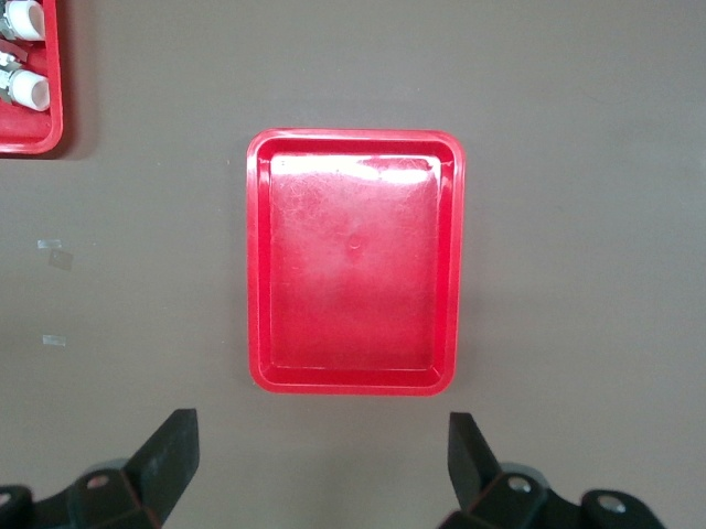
- To aim straight at the tray located at <356, 209>, how far up or down in the gripper frame should the gripper travel?
- 0.087 m up
- Camera view: the tray located at <356, 209> left or right of the gripper?
- right
- If the end effector travels 0.2 m straight along where it's pointed, does it stop short of the tray located at <356, 209>? Reply YES or NO.
- YES
